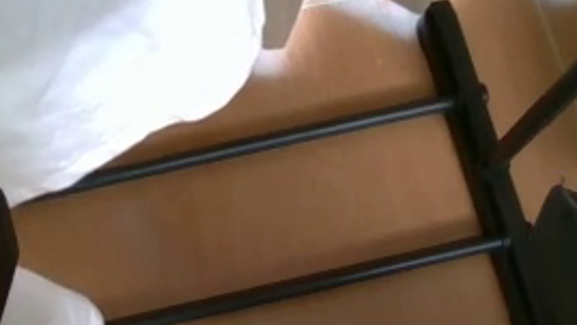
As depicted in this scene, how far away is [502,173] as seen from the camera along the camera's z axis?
77.0 centimetres

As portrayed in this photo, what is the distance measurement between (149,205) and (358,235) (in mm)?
227

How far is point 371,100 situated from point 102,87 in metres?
0.495

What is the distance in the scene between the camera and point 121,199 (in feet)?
2.495

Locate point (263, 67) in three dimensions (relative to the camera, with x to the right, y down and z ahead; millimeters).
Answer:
(-32, -107, 833)

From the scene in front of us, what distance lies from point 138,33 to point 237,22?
7.0cm

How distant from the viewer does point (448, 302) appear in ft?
2.440

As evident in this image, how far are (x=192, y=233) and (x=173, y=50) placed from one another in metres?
0.398

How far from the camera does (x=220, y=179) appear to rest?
77.6 cm

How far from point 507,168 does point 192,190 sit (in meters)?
0.335

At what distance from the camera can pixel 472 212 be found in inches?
30.72

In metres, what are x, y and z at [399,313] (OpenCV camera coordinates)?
(0.113, 0.157, 0.736)

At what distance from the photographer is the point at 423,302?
74.2 cm

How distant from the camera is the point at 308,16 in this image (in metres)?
0.861

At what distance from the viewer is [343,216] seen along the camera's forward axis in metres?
0.770

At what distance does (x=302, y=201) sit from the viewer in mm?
773

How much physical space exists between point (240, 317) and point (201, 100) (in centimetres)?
34.6

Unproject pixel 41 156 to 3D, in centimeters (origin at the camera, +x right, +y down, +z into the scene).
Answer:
(-13.9, -0.4, 38.7)
